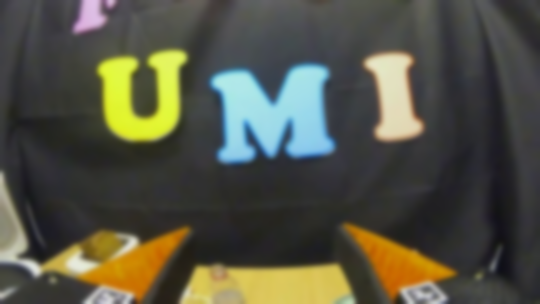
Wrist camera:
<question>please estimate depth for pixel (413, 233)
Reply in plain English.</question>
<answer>Depth: 76.4 cm.</answer>
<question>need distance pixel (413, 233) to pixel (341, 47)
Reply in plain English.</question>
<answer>Best guess: 71.6 cm.</answer>
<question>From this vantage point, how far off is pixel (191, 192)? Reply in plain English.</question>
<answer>Depth: 80.9 cm.</answer>
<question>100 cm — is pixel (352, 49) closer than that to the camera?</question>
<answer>Yes</answer>
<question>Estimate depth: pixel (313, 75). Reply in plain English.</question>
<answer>Depth: 76.3 cm.</answer>
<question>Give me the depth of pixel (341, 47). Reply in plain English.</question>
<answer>75.6 cm.</answer>
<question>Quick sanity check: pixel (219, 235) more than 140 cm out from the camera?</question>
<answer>No</answer>
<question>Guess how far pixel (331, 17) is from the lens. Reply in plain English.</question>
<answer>The depth is 75.1 cm.</answer>
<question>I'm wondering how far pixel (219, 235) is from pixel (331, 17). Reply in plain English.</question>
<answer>Estimated: 86.5 cm.</answer>
